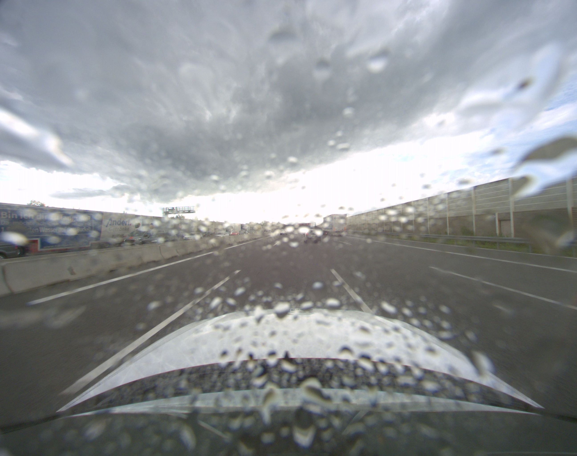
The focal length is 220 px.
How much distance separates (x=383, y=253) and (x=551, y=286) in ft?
23.7

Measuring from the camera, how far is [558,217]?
15762 millimetres

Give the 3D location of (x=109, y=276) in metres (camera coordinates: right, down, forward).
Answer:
(-6.29, 1.70, 7.41)

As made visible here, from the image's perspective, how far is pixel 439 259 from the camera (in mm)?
9707

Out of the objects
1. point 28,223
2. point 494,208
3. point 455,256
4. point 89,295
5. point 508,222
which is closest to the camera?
point 89,295

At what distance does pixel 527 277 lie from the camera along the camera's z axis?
6.17 meters

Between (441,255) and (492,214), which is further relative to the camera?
(492,214)

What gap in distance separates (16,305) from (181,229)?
45.3m

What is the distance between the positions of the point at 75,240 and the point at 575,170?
40401mm

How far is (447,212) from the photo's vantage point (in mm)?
27358

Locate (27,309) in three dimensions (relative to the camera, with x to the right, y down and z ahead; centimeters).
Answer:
(-549, 169, 446)

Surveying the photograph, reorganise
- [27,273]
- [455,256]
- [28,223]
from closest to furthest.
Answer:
[27,273], [455,256], [28,223]

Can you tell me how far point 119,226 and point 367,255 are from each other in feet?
91.1

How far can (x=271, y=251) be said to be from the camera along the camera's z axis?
14.7 metres

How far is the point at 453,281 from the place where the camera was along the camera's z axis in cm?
585

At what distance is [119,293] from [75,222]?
2181cm

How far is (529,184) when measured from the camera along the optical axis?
58.4 ft

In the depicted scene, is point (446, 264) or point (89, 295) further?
point (446, 264)

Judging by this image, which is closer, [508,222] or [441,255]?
[441,255]

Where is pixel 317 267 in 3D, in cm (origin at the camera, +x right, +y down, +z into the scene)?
(99, 157, 851)

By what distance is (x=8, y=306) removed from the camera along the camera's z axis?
4.54 m

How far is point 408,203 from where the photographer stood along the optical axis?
3699 centimetres

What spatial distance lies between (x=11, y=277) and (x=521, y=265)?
15959 millimetres
